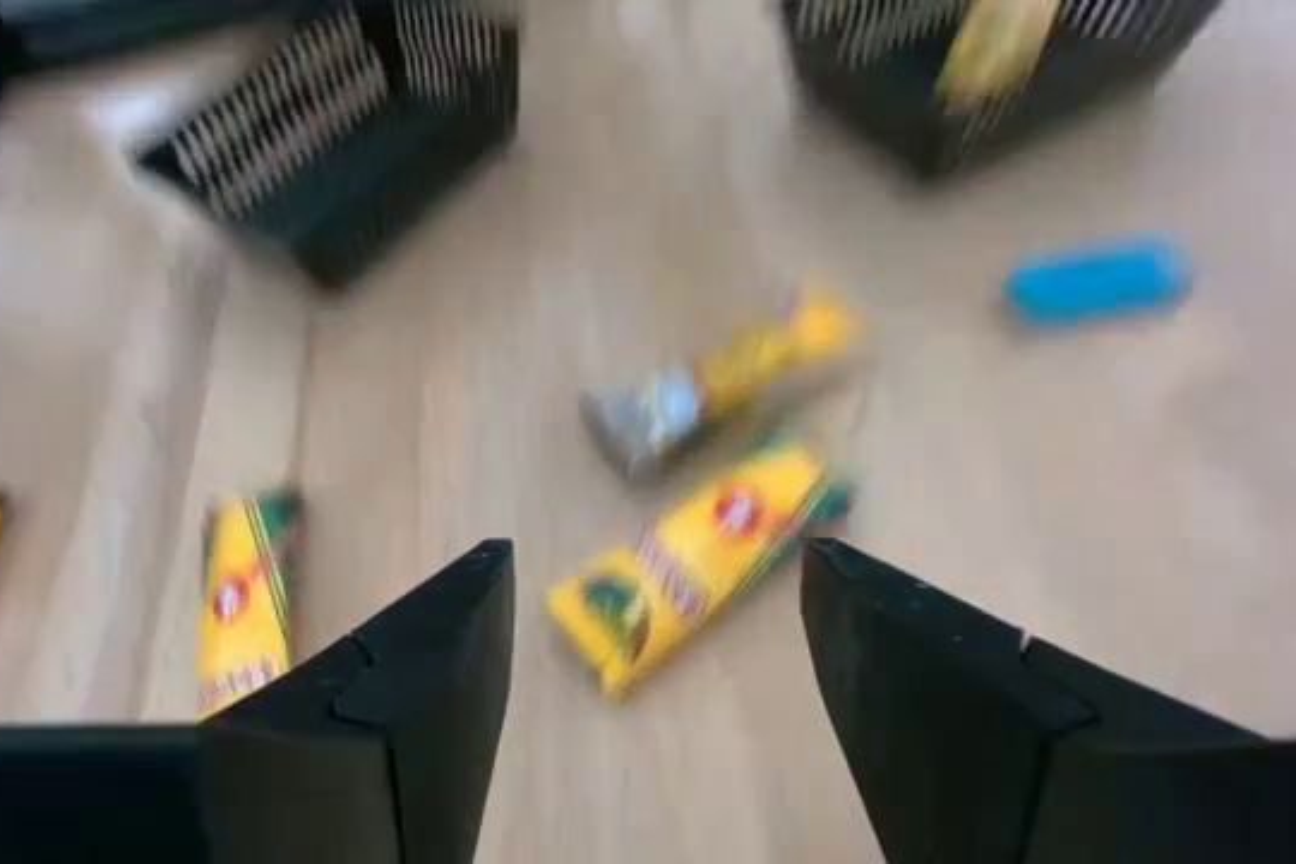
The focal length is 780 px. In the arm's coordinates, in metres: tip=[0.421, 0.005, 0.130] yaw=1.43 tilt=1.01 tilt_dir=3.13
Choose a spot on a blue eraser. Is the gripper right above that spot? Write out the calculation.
Blue eraser: pixel (1124, 277)
Where the gripper would land: (720, 787)
Offset right in the picture ≈ 0.154 m
Offset up in the picture ≈ 0.152 m
Picture right, in the arm's axes = (cos(yaw), sin(yaw)) = (cos(1.43), sin(1.43)) = (0.140, 0.990)
Picture up, in the arm's axes = (-sin(yaw), cos(yaw)) = (-0.990, 0.140)
Move = offset right × picture right + offset up × picture up = 0.154 × (0.140, 0.990) + 0.152 × (-0.990, 0.140) = (-0.129, 0.174) m
Goal = tip + move = (0.421, 0.005) + (-0.129, 0.174) = (0.292, 0.179) m
Length of the move = √((-0.129)² + 0.174²) = 0.217 m
Lined up (within 0.02 m)? 0.217 ≥ 0.02, so no
